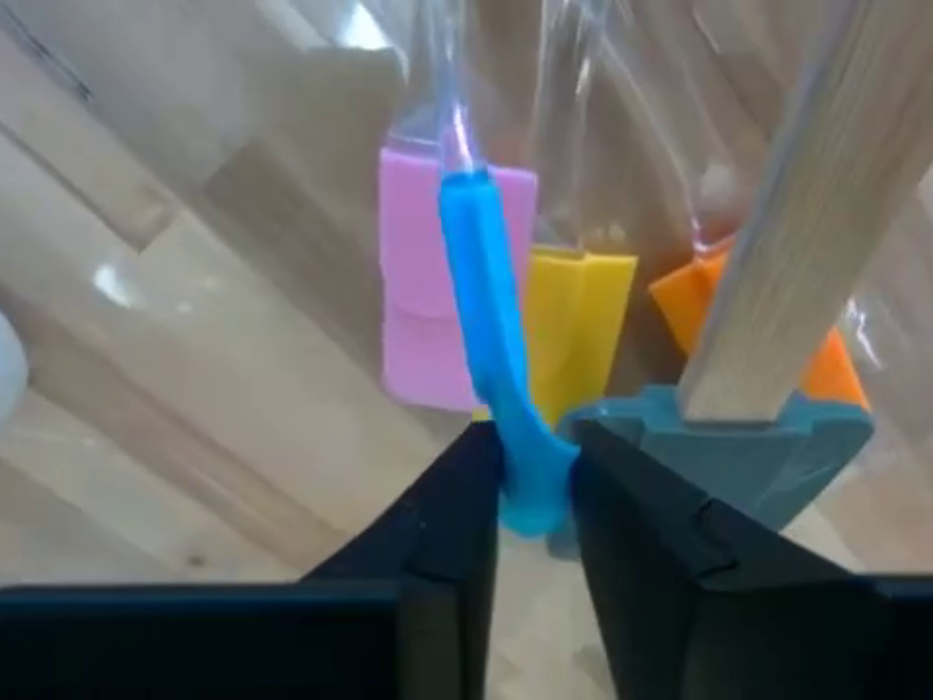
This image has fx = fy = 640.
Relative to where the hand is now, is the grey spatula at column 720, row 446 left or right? right
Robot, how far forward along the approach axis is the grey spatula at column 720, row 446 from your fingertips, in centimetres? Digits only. 0.7
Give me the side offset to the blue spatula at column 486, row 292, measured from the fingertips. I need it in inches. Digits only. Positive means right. -0.4
